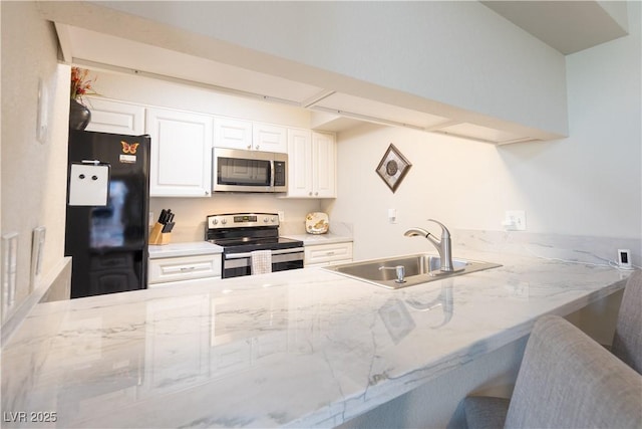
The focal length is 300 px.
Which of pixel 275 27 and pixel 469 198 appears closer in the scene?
pixel 275 27

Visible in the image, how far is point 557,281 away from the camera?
1.24 m

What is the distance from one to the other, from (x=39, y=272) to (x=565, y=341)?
138cm

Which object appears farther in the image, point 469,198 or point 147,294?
point 469,198

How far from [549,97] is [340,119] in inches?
67.5

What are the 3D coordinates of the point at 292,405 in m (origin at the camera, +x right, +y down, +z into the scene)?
(-0.04, 0.28, 0.44)

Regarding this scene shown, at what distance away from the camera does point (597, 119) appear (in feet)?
5.33

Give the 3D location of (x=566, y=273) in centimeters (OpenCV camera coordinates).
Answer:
(115, 28, 139)

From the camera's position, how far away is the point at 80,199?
148cm

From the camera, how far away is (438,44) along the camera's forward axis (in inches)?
46.6

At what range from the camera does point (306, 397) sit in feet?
1.52

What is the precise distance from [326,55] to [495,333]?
0.89 m

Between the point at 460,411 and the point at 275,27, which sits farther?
the point at 460,411

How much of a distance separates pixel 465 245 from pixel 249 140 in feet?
7.08

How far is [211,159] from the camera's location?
2.72m

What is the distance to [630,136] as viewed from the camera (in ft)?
4.98

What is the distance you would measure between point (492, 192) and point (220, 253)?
2.11 m

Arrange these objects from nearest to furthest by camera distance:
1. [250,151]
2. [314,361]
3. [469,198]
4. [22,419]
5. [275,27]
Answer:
[22,419]
[314,361]
[275,27]
[469,198]
[250,151]

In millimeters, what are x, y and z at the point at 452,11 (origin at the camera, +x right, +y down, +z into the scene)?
(549, -843, 1235)

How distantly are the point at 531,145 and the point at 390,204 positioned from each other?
1172 mm

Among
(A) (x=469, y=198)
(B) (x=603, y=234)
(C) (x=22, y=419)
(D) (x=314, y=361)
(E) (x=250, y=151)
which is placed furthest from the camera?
(E) (x=250, y=151)

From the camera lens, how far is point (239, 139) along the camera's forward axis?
288cm

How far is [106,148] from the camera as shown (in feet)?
6.09
